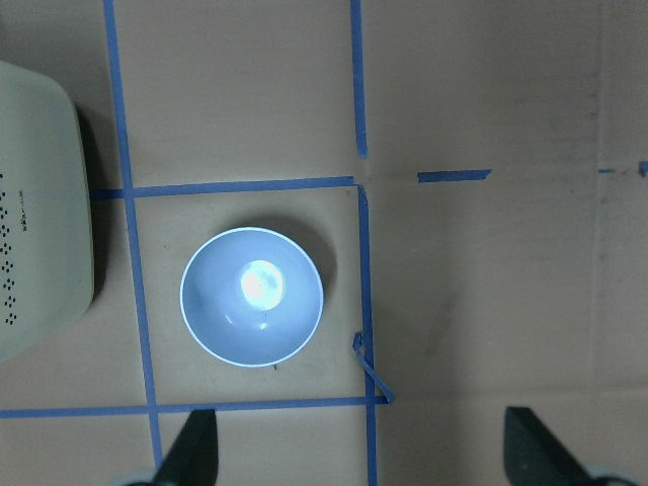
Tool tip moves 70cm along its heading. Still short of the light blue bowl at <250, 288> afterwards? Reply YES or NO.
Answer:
NO.
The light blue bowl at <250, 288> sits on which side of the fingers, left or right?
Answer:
Left.
